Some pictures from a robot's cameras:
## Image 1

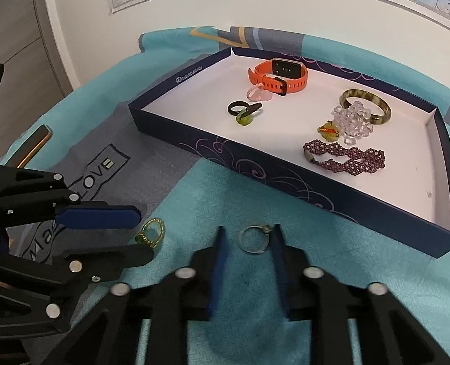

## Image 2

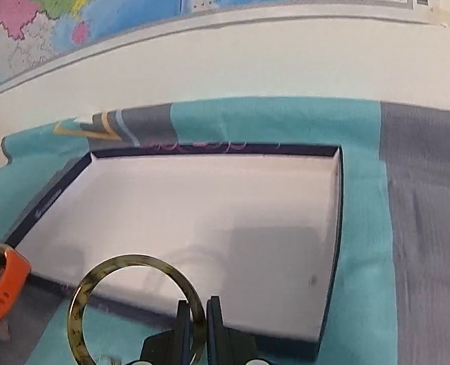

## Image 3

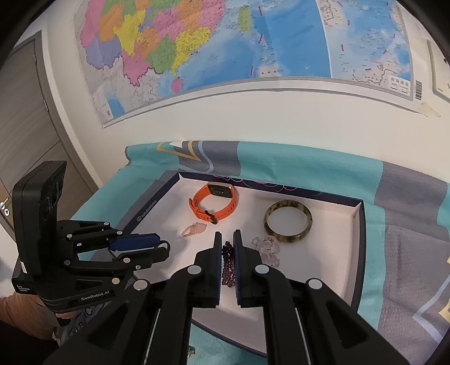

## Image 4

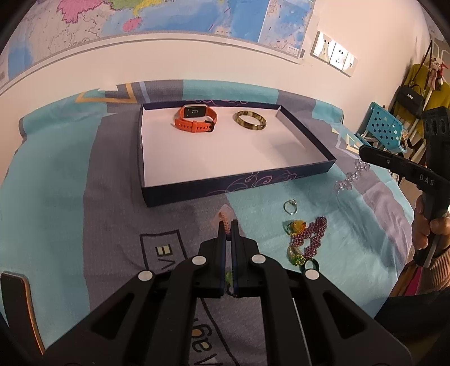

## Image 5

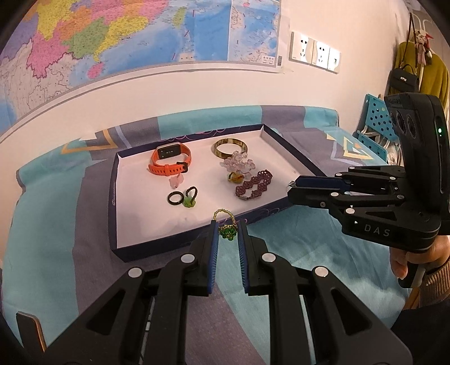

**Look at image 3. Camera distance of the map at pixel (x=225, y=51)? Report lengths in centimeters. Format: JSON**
{"value_cm": 20.0}

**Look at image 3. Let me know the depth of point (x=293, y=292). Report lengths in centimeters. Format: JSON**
{"value_cm": 6.7}

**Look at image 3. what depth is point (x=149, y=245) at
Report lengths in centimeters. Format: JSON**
{"value_cm": 18.1}

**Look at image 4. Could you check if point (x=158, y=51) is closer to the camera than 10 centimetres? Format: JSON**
{"value": false}

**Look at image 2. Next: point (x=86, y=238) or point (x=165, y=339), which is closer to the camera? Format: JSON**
{"value": "point (x=165, y=339)"}

